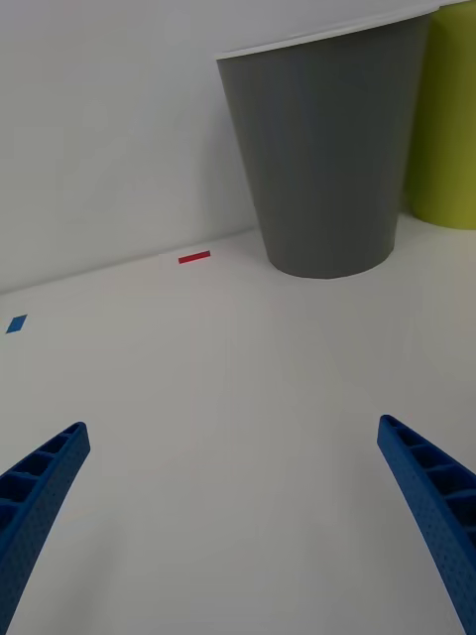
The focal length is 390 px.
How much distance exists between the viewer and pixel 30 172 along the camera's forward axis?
48.0cm

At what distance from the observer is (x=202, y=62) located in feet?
1.473

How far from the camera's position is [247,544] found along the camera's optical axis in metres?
0.227

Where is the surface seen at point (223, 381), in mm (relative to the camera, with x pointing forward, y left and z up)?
(338, 11, -54)

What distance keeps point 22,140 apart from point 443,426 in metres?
0.526

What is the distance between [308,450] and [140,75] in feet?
1.448

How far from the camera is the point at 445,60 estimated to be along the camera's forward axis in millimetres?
373

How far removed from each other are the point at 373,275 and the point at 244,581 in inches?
12.68

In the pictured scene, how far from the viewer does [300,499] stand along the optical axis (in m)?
0.242

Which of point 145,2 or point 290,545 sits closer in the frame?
point 290,545

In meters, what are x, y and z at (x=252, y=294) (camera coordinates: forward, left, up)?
(0.442, -0.018, 0.029)

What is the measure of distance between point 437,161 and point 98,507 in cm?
47.7

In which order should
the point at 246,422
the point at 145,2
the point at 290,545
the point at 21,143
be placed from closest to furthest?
1. the point at 290,545
2. the point at 246,422
3. the point at 145,2
4. the point at 21,143

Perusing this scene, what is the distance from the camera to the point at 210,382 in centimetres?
34.0

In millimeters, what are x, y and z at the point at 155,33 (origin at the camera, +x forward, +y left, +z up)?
(426, 90, 316)

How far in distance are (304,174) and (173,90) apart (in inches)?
8.42

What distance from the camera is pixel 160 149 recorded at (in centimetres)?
49.1

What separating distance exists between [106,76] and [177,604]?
1.648 ft

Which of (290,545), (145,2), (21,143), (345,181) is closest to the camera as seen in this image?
(290,545)

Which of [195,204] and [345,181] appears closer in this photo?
[345,181]

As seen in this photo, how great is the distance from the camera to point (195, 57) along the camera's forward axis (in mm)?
445

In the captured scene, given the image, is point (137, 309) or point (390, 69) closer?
point (390, 69)

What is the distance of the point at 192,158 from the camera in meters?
0.504
